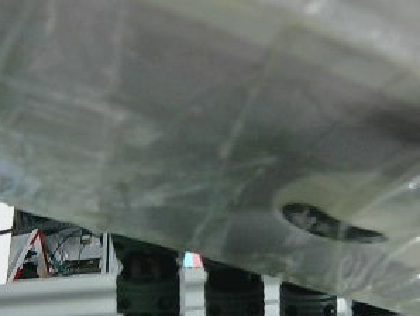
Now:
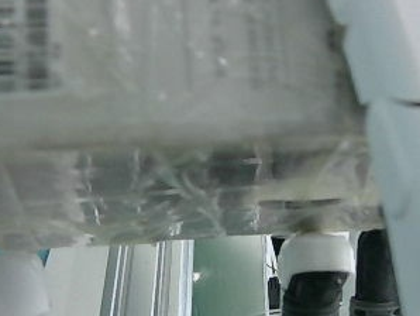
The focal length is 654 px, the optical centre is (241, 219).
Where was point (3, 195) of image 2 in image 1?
moved
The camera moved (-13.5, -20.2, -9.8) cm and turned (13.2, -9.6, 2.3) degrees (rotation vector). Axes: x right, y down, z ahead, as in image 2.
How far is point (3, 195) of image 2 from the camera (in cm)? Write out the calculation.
Same point in image 1: it moved, so can't triangulate
Estimated depth ≈ 9.5 cm
